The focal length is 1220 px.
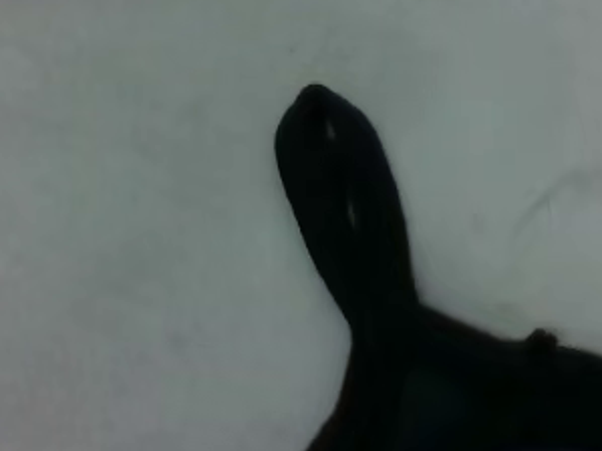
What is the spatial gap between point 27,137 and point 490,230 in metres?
0.08

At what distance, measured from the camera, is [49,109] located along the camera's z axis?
0.20 m

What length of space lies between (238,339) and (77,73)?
5.2 cm

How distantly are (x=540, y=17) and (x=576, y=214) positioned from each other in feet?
0.11

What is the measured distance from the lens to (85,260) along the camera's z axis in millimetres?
200

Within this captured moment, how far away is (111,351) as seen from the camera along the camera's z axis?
20.0cm

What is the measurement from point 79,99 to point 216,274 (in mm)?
37

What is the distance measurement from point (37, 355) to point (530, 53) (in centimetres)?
9.7

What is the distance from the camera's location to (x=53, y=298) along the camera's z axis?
19.9 cm

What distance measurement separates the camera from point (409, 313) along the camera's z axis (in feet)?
0.66

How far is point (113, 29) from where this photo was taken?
0.20 meters

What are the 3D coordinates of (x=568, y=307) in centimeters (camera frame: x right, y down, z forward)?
(4.5, 1.4, 20.6)

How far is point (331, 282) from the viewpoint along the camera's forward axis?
0.20 metres

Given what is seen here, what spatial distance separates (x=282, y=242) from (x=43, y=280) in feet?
0.13

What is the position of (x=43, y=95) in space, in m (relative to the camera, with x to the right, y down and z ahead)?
(-0.043, -0.022, 0.201)

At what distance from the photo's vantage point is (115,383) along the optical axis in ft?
0.66

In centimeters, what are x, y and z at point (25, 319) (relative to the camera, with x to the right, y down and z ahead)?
(-4.5, 1.5, 19.9)

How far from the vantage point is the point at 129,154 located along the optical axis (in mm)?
202
